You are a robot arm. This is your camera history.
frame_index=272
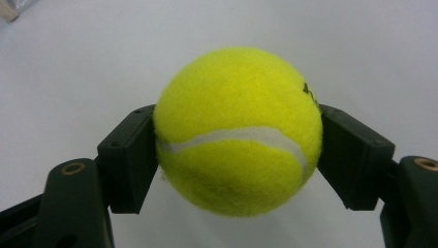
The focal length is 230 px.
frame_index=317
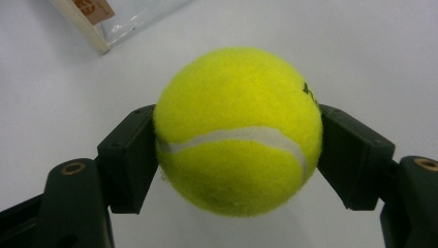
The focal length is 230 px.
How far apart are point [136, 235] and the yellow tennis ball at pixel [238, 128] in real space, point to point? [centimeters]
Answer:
15 cm
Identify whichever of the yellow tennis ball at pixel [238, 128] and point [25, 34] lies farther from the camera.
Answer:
point [25, 34]
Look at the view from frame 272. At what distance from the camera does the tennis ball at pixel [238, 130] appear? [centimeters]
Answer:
7 cm
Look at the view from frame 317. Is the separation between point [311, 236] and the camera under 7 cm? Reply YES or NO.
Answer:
NO
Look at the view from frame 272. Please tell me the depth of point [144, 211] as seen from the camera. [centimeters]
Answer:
16 cm
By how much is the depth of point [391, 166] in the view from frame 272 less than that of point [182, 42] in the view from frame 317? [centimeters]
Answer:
11 cm
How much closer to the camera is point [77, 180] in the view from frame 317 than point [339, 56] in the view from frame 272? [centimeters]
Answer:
10 cm
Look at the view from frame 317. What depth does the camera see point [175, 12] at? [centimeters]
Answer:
19 cm
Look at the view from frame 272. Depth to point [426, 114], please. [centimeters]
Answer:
16 cm
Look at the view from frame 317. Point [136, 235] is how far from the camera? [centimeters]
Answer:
17 cm
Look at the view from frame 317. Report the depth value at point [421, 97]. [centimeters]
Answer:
17 cm
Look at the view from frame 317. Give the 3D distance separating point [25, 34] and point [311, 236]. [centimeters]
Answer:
28 cm
